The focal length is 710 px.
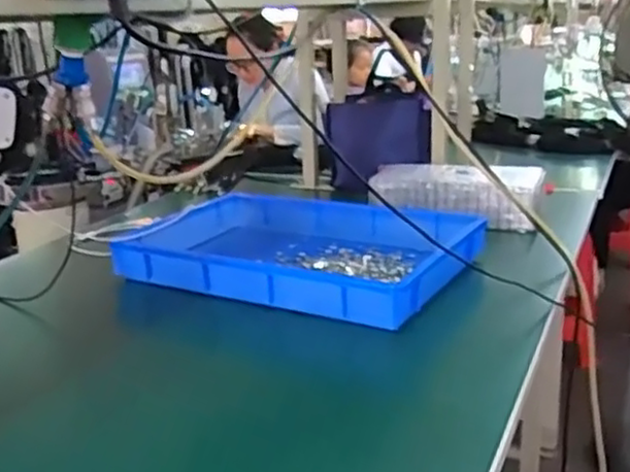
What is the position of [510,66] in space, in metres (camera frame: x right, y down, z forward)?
(0.675, -0.585, 2.485)

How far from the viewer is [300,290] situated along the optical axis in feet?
3.287

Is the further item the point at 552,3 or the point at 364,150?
the point at 552,3

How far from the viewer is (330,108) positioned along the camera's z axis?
1.648m

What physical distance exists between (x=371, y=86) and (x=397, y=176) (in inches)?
15.17

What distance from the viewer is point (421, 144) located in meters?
1.559

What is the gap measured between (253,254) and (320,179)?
0.397m

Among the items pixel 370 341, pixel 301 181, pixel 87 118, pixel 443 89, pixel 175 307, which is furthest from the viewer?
pixel 301 181

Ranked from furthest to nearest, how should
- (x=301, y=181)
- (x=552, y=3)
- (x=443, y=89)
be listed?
1. (x=552, y=3)
2. (x=301, y=181)
3. (x=443, y=89)

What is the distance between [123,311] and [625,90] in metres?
1.833

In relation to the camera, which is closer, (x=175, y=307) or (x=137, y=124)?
(x=175, y=307)

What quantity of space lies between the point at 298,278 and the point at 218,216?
0.432 metres

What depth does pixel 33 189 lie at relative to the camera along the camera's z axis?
5.822 feet

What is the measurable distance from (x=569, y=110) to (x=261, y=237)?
143.1 cm

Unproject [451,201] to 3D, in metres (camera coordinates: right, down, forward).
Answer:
(0.257, -0.065, 1.359)

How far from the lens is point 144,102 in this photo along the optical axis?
2.111 meters

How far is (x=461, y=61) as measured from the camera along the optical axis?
1.687 meters

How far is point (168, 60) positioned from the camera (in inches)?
80.81

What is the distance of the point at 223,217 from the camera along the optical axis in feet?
4.564

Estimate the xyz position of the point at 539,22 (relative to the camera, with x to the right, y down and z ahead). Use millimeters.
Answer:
(754, -719, 2423)

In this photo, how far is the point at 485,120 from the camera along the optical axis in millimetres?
2400

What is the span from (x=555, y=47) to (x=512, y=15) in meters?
0.217

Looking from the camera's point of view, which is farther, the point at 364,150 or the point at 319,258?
the point at 364,150
